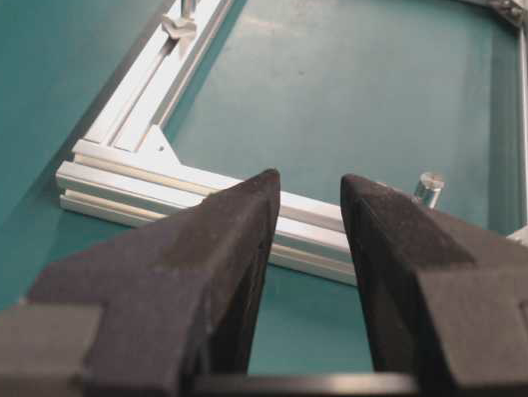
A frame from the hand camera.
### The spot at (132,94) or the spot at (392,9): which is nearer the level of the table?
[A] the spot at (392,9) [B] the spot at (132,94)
[A]

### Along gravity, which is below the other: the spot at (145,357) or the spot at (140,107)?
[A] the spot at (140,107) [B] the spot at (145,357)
[A]

